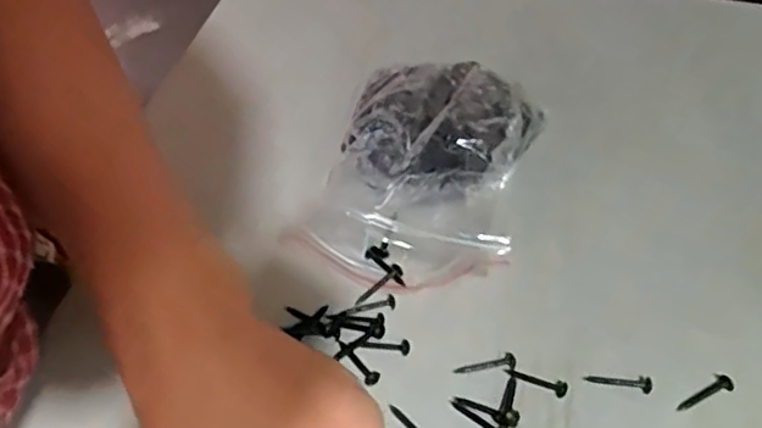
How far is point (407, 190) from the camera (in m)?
0.38
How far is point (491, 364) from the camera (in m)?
0.35
